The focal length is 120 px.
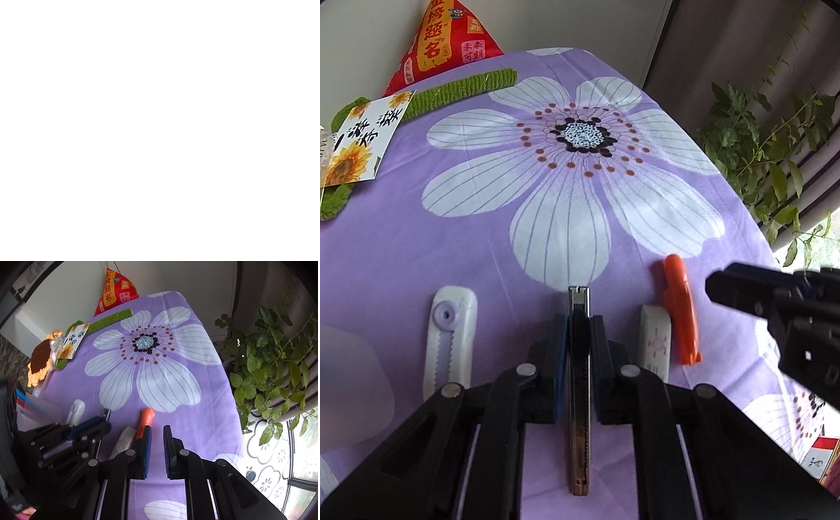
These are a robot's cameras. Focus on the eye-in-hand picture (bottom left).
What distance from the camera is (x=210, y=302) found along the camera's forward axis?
18.08 inches

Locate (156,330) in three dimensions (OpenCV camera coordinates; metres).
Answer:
(-0.003, -0.124, 0.205)

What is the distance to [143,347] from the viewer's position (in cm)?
19.8

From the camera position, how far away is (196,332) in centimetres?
18.3

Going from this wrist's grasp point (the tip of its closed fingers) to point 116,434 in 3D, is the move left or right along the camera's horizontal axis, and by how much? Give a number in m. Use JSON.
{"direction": "left", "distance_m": 0.059}

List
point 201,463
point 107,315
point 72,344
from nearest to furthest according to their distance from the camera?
point 201,463
point 72,344
point 107,315

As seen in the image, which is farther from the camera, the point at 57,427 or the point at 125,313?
the point at 125,313

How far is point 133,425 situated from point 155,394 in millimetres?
50

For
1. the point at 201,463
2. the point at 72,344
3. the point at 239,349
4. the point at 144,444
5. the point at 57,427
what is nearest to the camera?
the point at 201,463

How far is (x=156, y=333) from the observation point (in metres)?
0.201

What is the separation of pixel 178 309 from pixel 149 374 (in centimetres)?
17.3

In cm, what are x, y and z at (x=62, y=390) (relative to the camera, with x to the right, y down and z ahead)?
(-22.1, -1.6, 22.1)

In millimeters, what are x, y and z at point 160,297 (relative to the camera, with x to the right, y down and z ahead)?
(7, -270, 252)

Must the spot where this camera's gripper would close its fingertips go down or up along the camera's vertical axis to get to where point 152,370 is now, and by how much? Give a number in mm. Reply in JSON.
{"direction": "up", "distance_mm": 75}

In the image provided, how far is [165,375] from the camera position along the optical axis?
0.555 ft

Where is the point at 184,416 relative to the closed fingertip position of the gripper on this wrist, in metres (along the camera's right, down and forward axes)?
(0.031, -0.013, 0.016)

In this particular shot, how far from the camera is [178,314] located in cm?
20.8

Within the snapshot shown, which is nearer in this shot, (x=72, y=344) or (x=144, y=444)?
(x=144, y=444)

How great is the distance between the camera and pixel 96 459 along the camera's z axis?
6.7cm

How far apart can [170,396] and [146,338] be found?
12.1 cm

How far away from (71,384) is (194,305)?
2.105ft

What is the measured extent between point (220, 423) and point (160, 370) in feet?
0.354

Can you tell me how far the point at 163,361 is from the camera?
17.8 centimetres

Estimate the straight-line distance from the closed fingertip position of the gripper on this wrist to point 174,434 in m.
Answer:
0.024

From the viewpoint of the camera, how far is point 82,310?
15.85 inches

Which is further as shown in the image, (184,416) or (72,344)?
(72,344)

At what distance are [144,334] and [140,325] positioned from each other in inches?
1.47
